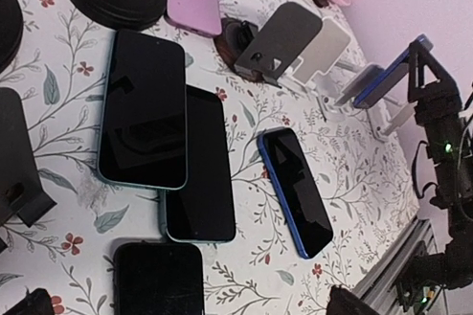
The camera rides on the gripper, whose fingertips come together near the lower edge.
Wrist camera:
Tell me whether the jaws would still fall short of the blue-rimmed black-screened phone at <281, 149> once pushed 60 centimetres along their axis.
no
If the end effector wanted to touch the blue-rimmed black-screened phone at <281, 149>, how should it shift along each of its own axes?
10.1 centimetres to the right, 7.0 centimetres down, 25.8 centimetres forward
